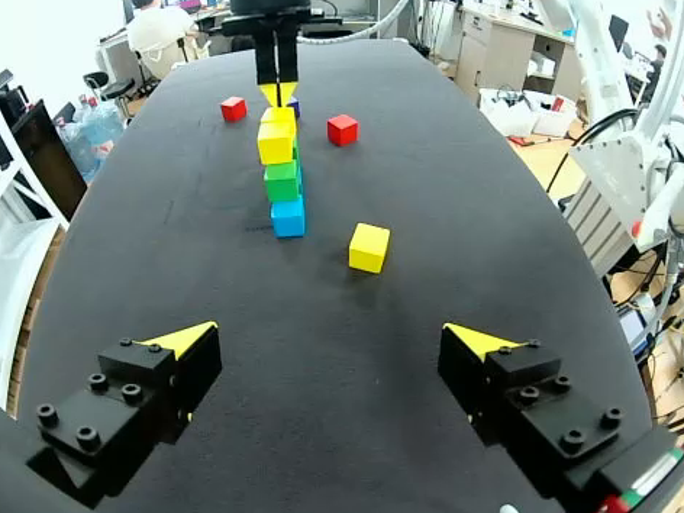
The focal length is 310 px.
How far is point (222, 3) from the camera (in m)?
2.009
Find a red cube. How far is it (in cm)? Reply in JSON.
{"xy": [341, 126], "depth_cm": 40.1}
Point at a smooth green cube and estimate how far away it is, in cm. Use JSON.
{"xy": [280, 177], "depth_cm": 28.7}
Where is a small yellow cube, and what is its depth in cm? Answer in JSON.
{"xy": [283, 115], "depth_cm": 31.0}
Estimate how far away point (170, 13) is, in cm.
151.6
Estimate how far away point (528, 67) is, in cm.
169.5
